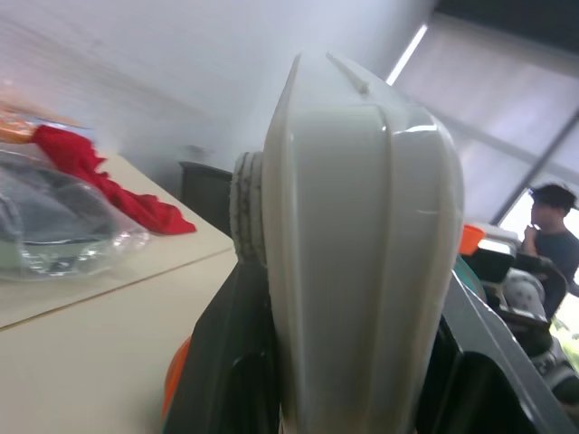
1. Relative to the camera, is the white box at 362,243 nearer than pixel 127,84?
yes
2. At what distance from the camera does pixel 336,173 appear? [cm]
5.7 centimeters
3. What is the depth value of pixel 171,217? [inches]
25.9 inches
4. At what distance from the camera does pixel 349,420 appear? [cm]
6.2 centimeters
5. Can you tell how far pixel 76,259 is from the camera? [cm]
39.6 centimeters
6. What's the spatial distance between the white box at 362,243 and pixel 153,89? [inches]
38.5 inches
